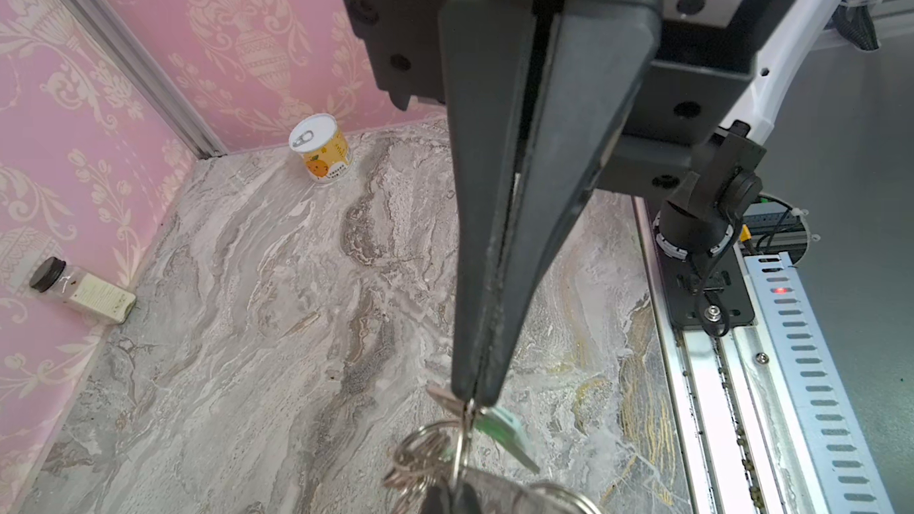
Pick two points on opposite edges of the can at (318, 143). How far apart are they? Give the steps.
Physical size ≈ 9.1 cm
Edges: (305, 118), (336, 176)
Size in pixels = √((336 − 305)² + (176 − 118)²) = 66 px
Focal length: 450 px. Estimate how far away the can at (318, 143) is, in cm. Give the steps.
Depth = focal length × physical size / size in pixels = 450 × 9.1 / 66 = 62.0 cm
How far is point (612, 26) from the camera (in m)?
0.090
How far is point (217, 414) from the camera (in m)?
0.505
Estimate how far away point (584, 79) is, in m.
0.090
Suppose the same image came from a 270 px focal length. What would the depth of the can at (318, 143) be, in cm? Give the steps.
Depth = focal length × physical size / size in pixels = 270 × 9.1 / 66 = 37.2 cm
